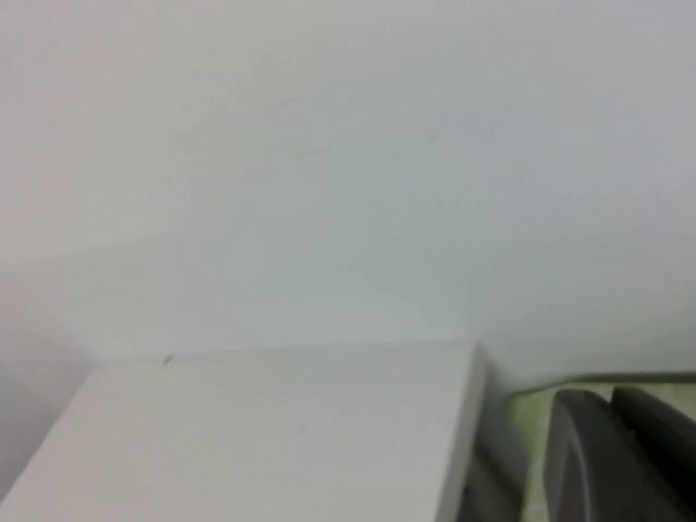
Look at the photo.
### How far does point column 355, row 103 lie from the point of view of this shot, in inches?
Approximately 18.9 in.

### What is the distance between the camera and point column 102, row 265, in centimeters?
Approximately 75.2 cm.

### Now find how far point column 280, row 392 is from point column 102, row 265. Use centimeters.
Approximately 24.9 cm.

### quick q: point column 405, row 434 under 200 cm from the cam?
Yes.

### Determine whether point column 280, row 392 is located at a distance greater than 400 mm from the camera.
Yes.

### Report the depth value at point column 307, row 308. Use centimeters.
Approximately 67.9 cm.

